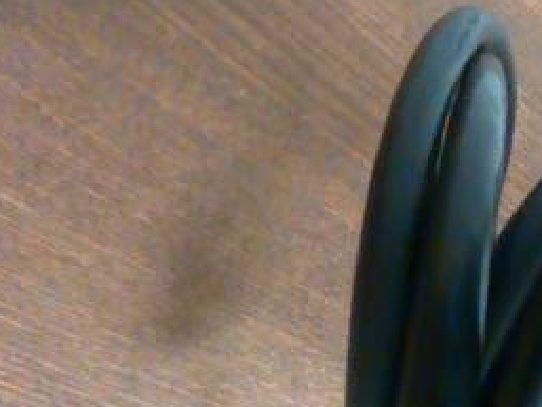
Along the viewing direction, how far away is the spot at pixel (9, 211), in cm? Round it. It's roughly 23 cm from the lens.
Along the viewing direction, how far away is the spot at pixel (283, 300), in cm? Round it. It's roughly 25 cm from the lens.
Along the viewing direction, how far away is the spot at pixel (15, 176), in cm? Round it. It's roughly 23 cm from the lens.
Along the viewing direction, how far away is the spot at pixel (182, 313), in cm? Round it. It's roughly 24 cm from the lens.
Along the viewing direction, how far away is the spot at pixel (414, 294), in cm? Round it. It's roughly 6 cm from the lens.
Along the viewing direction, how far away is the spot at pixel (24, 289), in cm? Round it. It's roughly 23 cm from the lens.
